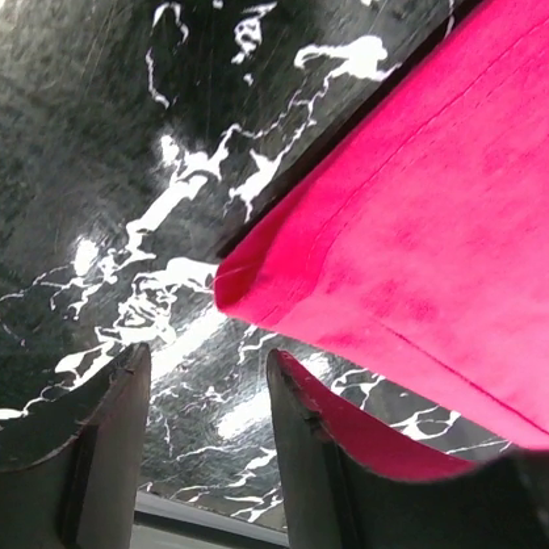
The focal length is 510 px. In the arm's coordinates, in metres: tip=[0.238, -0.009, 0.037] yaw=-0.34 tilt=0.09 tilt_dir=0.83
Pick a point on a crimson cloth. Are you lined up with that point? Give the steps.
Crimson cloth: at (452, 252)
Spot straight below the gripper: (207, 291)
Offset right in the image: about 0.075 m
Offset up in the image: about 0.020 m
Image right, in the arm's axes = (cos(yaw), sin(yaw)) = (cos(-0.34), sin(-0.34)) = (0.943, -0.333)
Image up, in the arm's axes = (-sin(yaw), cos(yaw)) = (0.333, 0.943)
Move = offset right * image right + offset up * image up = 0.075 * (0.943, -0.333) + 0.020 * (0.333, 0.943) = (0.077, -0.006) m
Goal = tip + move = (0.238, -0.009) + (0.077, -0.006) = (0.315, -0.015) m
Length of the move = sqrt(0.077^2 + (-0.006)^2) = 0.077 m
Lined up (within 0.02 m)? 0.077 >= 0.02, so no
